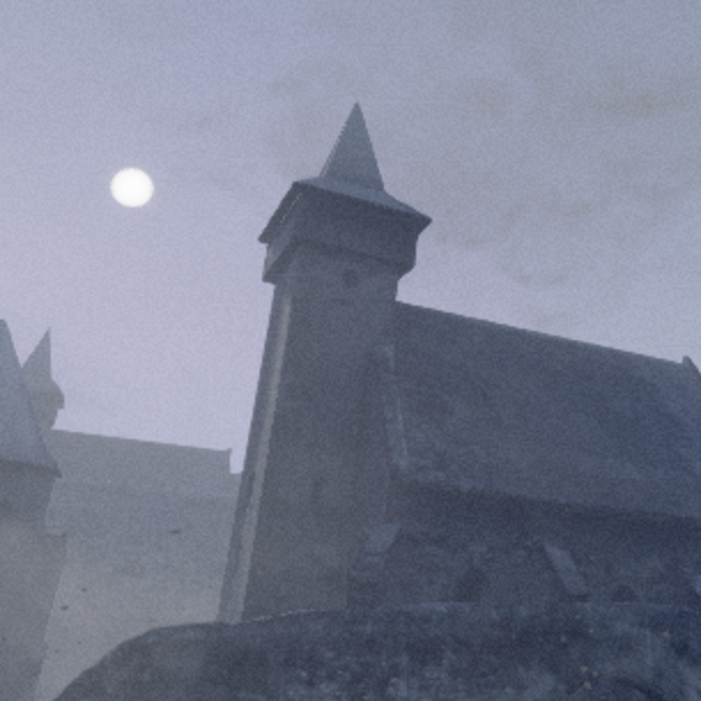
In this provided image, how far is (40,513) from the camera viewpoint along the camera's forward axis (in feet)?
81.8

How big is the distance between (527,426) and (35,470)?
15.1 meters

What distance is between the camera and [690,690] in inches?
548

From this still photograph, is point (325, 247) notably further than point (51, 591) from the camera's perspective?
No

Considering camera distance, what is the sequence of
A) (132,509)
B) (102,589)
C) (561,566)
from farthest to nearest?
(132,509) > (102,589) > (561,566)

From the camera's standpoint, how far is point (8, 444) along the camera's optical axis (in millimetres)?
24250

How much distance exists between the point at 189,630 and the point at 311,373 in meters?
8.95

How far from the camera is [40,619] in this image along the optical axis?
23758mm

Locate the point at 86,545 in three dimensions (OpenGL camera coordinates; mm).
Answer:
(-12453, -9283, -39321)

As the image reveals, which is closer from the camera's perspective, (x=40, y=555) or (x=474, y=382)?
(x=474, y=382)

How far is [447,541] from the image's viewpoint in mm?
17877

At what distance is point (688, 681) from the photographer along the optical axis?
13949 millimetres

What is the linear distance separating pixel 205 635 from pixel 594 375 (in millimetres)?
16036

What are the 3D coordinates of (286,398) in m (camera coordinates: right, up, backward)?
(-1.54, -1.21, -20.11)

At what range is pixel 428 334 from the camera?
22.9 metres

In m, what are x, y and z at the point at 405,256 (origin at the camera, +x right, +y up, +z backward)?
(1.79, 2.89, -22.20)

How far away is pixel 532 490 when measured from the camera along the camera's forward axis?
60.5 ft

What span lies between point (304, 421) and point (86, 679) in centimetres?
906

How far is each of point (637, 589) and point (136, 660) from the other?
1281 centimetres

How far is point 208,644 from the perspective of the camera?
40.6 ft

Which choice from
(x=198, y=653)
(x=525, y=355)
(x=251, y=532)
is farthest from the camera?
(x=525, y=355)

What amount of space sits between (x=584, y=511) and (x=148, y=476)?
41010mm

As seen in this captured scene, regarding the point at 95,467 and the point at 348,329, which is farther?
the point at 95,467
